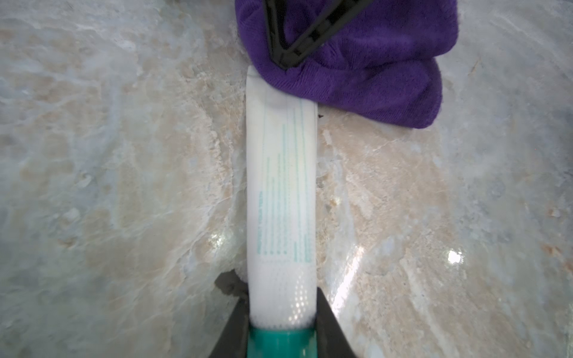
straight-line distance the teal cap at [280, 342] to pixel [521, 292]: 162 millimeters
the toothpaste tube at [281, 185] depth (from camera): 95 millimeters
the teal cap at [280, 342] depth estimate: 71 millimeters
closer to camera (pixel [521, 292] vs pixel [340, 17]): Pixel [340, 17]
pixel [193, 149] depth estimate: 114 millimeters
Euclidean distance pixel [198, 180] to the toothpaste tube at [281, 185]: 48 millimeters
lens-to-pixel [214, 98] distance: 125 millimeters
